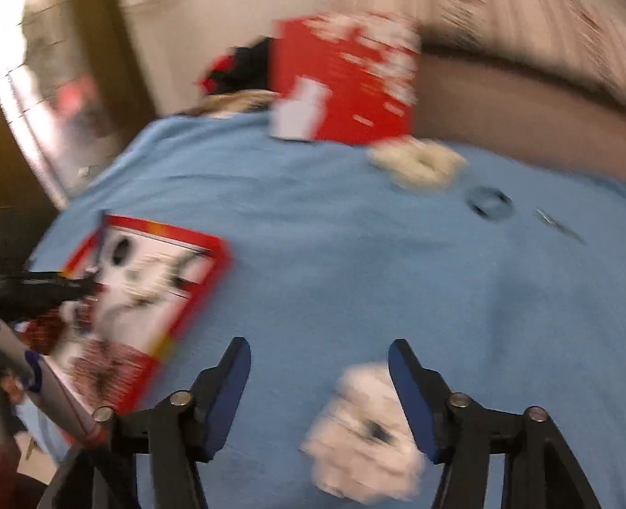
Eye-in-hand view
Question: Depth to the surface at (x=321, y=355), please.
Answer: 0.213 m

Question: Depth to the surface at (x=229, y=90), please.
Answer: 0.660 m

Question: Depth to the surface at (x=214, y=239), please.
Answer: 0.289 m

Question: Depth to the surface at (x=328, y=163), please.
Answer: 0.409 m

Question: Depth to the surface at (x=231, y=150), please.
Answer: 0.493 m

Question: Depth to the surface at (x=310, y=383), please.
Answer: 0.198 m

